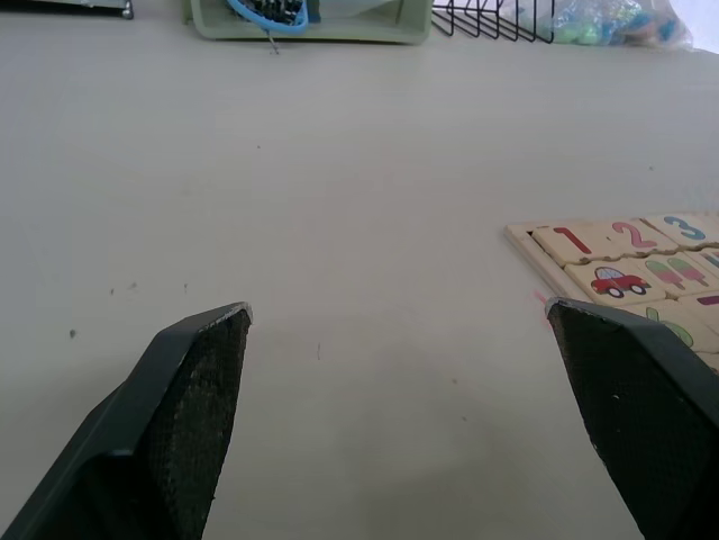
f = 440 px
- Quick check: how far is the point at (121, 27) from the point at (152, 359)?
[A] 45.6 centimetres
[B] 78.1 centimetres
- A
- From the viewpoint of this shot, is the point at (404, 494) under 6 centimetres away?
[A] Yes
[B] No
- B
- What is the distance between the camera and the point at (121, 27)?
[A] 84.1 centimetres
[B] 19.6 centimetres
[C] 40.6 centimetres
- C
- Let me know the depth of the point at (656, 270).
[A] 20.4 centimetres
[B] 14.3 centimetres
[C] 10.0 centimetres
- A
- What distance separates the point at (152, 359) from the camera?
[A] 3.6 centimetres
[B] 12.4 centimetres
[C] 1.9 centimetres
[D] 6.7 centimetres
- D
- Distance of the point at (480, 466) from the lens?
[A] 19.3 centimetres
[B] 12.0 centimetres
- B
